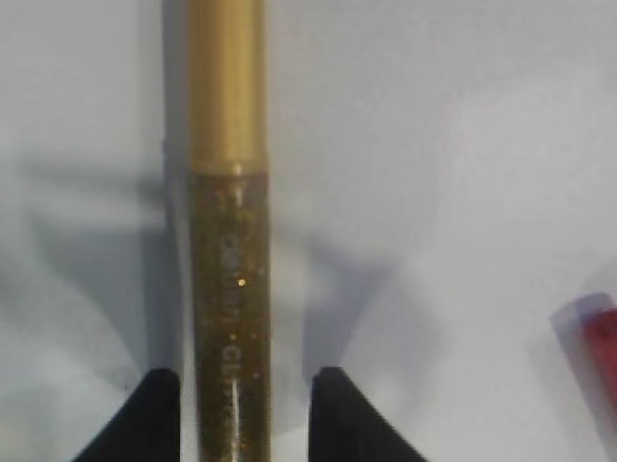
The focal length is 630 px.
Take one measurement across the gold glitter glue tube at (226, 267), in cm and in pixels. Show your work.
Actual span: about 1.3 cm
Edge pixels: (194, 268), (268, 267)
Span in the image = sqrt((268 - 194)^2 + (268 - 267)^2) = 74 px
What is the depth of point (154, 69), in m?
0.109
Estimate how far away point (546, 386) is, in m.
0.132
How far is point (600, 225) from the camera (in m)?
0.122
